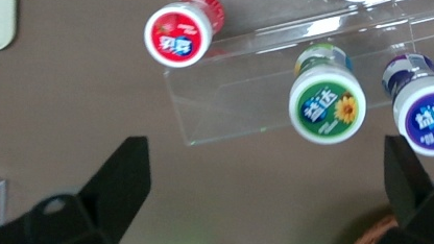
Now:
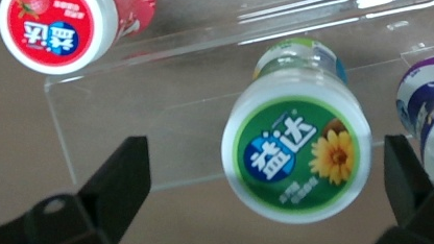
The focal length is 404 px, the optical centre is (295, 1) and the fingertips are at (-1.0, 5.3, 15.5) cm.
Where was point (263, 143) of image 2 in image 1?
[311, 103]
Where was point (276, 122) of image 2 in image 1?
[317, 93]
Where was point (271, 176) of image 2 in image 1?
[315, 120]
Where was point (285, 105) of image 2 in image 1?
[321, 85]
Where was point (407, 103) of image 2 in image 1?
[387, 82]
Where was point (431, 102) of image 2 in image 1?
[399, 82]
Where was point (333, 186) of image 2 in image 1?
[345, 124]
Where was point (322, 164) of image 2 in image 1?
[340, 113]
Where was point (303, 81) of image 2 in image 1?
[330, 73]
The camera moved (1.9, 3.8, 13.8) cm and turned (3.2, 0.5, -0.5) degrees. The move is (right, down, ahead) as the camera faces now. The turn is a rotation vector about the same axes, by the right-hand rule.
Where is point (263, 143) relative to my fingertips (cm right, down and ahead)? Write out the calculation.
In image 1: (311, 103)
Lens distortion: small
Corrected for the turn = (311, 103) rotated by (-3.2, -0.5, 0.5) degrees = (307, 127)
Disparity in x = 307 - 263 = 44 px
Pixels from centre = 307 - 295 = 12 px
Depth = (focal length * move right - pixels from centre * move ahead) / disparity = (404 * 1.9 - 12 * 13.8) / 44 = (767.6 - 165.6) / 44 = 602 / 44 = 13.7 cm
Right of the camera = (x - centre x) * depth / focal length = (263 - 295) * 13.7 / 404 = -1.1 cm
Down from the camera = (y - centre y) * depth / focal length = (143 - 1) * 13.7 / 404 = 4.8 cm
Offset = (right, down, depth) - fingertips = (-1.1, 4.8, 13.7) - (-1.0, 5.3, 15.5) = (-0.1, -0.5, -1.8) cm
Is that point where the fingertips would close? yes
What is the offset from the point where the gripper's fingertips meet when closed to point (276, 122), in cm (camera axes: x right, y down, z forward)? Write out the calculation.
In image 1: (317, 93)
Lens distortion: small
Corrected for the turn = (317, 93) rotated by (-3.2, -0.5, 0.5) degrees = (313, 117)
Disparity in x = 313 - 276 = 37 px
Pixels from centre = 313 - 295 = 18 px
Depth = (focal length * move right - pixels from centre * move ahead) / disparity = (404 * 1.9 - 18 * 13.8) / 37 = (767.6 - 248.4) / 37 = 519.2 / 37 = 14.0 cm
Right of the camera = (x - centre x) * depth / focal length = (276 - 295) * 14.0 / 404 = -0.7 cm
Down from the camera = (y - centre y) * depth / focal length = (122 - 1) * 14.0 / 404 = 4.2 cm
Offset = (right, down, depth) - fingertips = (-0.7, 4.2, 14.0) - (-1.0, 5.3, 15.5) = (0.3, -1.1, -1.5) cm
Is that point where the fingertips would close? maybe
